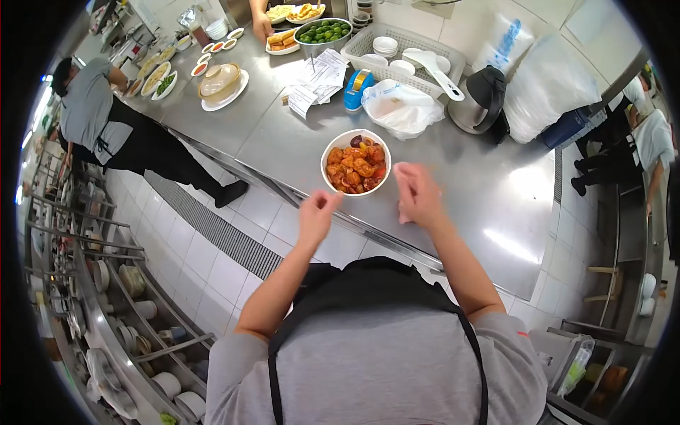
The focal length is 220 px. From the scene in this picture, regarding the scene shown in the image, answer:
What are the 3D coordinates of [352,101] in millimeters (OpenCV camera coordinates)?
(5, -273, 501)

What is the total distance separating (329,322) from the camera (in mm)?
223

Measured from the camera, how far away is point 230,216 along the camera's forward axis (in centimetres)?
143.0

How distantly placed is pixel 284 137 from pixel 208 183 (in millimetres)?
1177

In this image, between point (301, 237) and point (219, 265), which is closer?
point (301, 237)

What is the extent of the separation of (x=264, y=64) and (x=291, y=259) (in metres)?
0.677

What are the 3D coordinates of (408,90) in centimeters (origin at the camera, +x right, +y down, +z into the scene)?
(14.7, -30.6, 48.4)

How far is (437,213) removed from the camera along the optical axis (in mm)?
340

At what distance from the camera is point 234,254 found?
136.7cm

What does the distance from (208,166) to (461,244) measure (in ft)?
5.826

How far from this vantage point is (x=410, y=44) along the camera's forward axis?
20.64 inches

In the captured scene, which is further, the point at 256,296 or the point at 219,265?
the point at 219,265

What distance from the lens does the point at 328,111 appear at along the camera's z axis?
54.0 centimetres

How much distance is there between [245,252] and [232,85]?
1127 millimetres

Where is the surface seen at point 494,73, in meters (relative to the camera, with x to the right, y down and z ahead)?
(0.318, -0.303, 0.334)

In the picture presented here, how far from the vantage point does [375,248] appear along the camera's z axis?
1.321 metres

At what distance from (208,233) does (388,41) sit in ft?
5.469

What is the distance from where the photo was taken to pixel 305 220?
377 mm

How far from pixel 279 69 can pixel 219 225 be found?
50.73 inches

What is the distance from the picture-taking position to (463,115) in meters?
0.471
